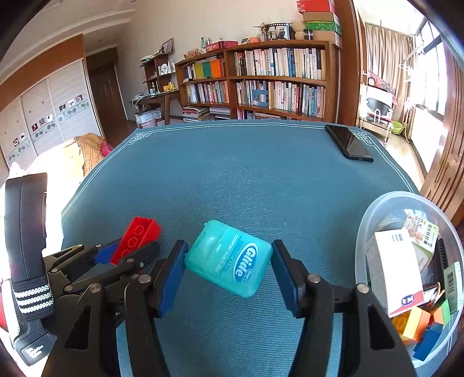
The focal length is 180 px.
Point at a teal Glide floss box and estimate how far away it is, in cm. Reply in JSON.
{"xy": [229, 258], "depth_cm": 10.3}
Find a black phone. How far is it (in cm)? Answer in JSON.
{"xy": [348, 142], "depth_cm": 32.8}
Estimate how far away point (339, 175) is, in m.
0.255
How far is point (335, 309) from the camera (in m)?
0.062
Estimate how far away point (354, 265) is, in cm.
14.6
